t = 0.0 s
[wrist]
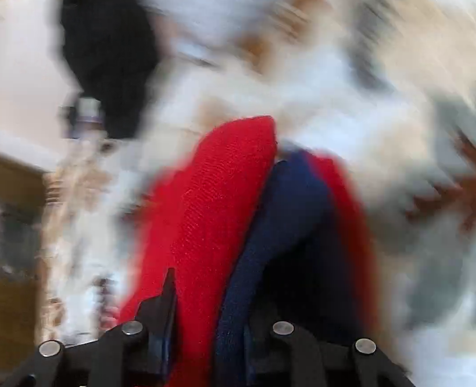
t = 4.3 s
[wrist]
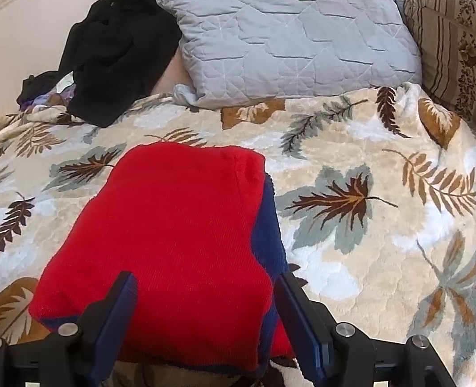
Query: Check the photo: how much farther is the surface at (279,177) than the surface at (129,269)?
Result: ~0.18 metres
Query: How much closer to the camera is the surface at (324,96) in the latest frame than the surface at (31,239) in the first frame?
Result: 0.49 metres
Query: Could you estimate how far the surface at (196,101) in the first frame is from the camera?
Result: ~0.36 metres
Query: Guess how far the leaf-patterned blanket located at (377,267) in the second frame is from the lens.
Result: ~0.23 metres
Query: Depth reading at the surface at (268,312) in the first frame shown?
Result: ~0.09 metres
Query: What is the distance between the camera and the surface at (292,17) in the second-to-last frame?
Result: ~0.25 metres
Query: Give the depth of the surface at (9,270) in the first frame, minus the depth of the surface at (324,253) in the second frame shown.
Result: 0.60 metres
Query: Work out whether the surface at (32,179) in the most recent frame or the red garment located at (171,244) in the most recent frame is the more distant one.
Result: the surface at (32,179) in the most recent frame
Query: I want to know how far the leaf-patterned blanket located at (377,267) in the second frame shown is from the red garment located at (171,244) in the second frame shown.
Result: ~0.19 metres
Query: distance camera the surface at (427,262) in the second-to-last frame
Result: ~0.13 metres
